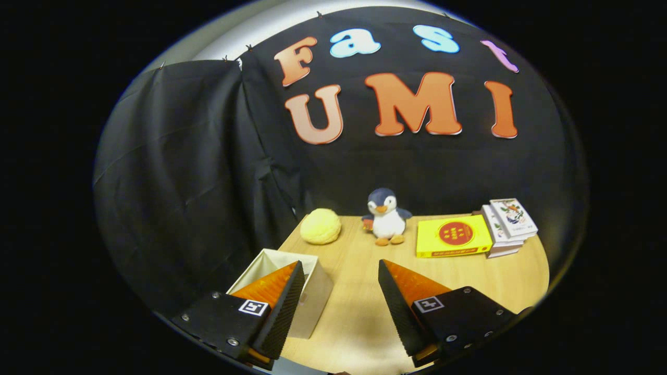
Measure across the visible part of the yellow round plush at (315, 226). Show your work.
Actual span ≈ 17.0 cm
Opposite edges: (298, 226), (341, 226)
Span in pixels = 341 − 298 = 43 px
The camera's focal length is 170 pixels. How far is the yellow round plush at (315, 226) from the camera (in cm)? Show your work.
Depth = focal length × actual span / span in pixels = 170 × 17.0 / 43 = 67.2 cm
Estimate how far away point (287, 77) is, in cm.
69.1
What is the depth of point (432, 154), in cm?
63.7
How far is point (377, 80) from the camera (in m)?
0.55
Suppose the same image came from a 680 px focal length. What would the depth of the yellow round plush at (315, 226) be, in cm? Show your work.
Depth = focal length × actual span / span in pixels = 680 × 17.0 / 43 = 268.8 cm
